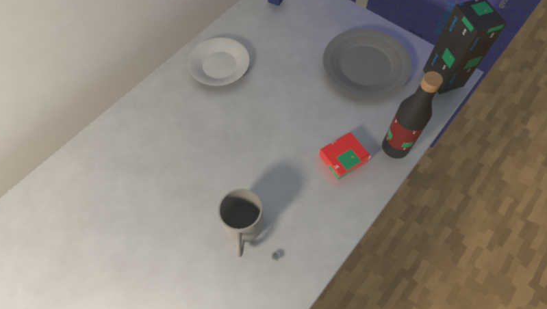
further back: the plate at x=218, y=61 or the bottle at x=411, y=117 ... The plate
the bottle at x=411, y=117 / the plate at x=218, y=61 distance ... 19.0 in
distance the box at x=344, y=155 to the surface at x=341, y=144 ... 1.0 in
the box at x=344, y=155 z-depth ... 31.1 in
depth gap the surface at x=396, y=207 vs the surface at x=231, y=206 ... 33.5 in
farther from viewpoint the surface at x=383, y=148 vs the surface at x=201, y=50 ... The surface at x=201, y=50
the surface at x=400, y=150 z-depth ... 30.8 in
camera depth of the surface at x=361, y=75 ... 35.9 in
